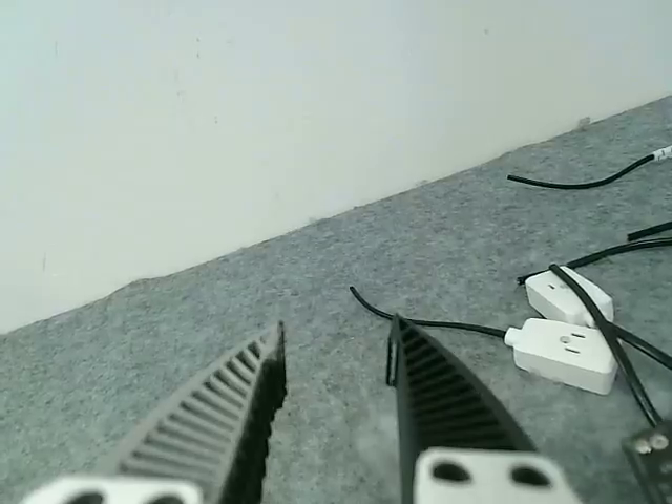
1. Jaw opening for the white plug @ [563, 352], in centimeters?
Roughly 3.3 cm
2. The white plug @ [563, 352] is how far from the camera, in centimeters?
Roughly 25.5 cm
